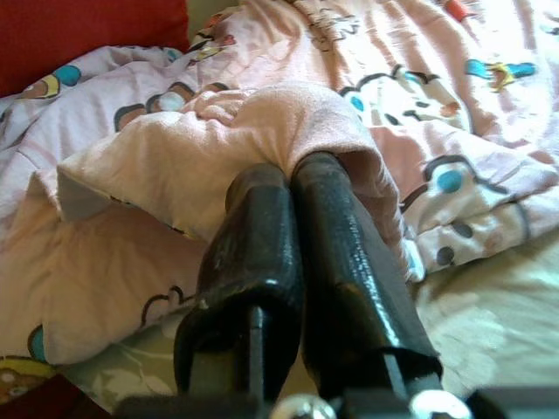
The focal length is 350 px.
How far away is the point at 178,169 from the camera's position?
0.387 ft

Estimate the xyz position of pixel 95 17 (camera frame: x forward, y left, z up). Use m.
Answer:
(0.521, 0.273, 0.285)

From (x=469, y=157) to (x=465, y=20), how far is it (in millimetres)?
445

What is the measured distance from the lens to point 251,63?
58.5 cm

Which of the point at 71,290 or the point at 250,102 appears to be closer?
the point at 250,102

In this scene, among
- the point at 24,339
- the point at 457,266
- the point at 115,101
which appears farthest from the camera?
the point at 115,101

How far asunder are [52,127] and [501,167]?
1.669 feet

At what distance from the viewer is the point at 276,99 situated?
107 millimetres

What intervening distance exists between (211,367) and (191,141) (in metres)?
0.07

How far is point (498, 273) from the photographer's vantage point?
1.220 feet

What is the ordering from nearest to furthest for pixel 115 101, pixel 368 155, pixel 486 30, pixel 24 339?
1. pixel 368 155
2. pixel 24 339
3. pixel 115 101
4. pixel 486 30

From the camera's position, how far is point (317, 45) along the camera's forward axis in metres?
0.61

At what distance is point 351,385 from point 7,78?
590 millimetres

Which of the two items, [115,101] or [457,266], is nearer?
[457,266]

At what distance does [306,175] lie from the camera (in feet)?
0.26

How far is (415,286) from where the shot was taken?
1.187 feet

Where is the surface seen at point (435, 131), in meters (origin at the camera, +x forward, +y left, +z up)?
(0.385, -0.178, 0.084)

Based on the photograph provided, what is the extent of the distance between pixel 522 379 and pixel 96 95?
600mm

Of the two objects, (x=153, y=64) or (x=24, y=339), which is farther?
(x=153, y=64)

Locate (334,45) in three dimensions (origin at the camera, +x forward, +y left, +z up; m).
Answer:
(0.588, -0.099, 0.273)

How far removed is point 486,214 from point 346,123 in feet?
1.08

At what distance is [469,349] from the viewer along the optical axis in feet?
1.07

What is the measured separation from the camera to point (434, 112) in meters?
0.50
